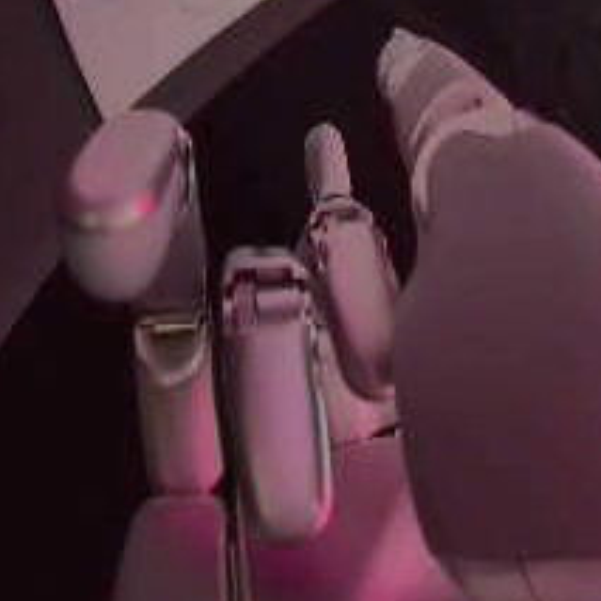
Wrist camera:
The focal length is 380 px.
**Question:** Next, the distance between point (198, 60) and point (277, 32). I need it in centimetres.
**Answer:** ~9 centimetres

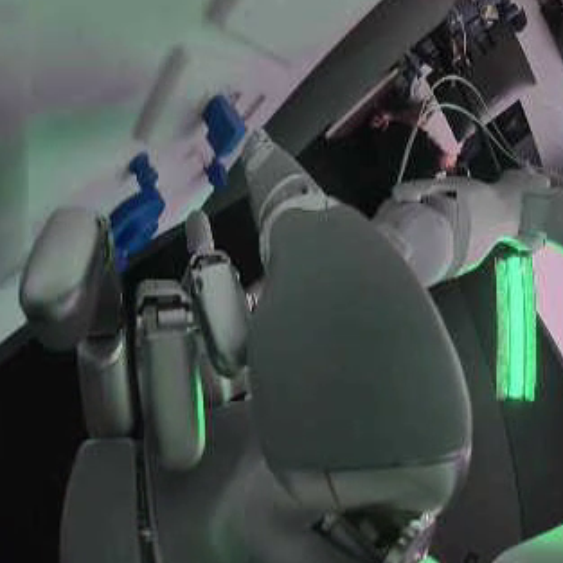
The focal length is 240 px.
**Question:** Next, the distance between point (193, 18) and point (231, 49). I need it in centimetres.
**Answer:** ~3 centimetres

